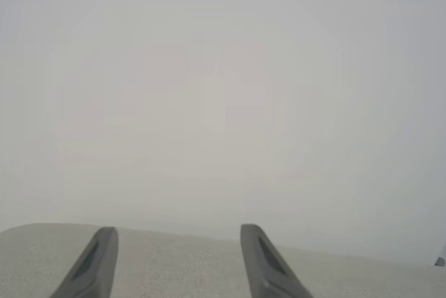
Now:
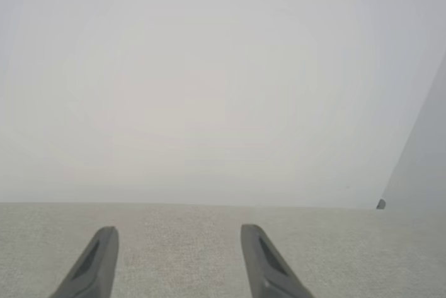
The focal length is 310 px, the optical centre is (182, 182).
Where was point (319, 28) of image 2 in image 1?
[381, 91]
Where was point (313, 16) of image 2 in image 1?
[375, 79]
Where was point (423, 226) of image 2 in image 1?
out of view
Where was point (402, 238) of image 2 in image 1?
out of view
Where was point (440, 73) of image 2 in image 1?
out of view
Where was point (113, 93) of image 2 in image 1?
[187, 138]
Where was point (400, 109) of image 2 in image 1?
out of view
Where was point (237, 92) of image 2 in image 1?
[298, 143]
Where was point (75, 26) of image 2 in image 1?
[163, 83]
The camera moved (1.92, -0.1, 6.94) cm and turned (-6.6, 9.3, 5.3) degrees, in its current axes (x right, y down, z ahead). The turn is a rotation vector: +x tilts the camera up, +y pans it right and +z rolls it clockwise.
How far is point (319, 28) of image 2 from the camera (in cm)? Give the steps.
Same point in image 1: (381, 91)
Lens distortion: small
Without the rotation = (381, 91) rotated by (6.6, -9.3, -5.3) degrees = (313, 45)
Shift in y = 45 - 28 = 17 px
Pixels from centre = 45 - 182 = -137 px
Depth = (focal length * move down - pixels from centre * move ahead) / shift = (310 * (-0.1) - (-137) * 6.94) / 17 = (-31 - (-950.78)) / 17 = 919.78 / 17 = 54.1 cm
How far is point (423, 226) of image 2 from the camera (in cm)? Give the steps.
Same point in image 1: out of view, so can't triangulate
Depth ≈ 37.2 cm
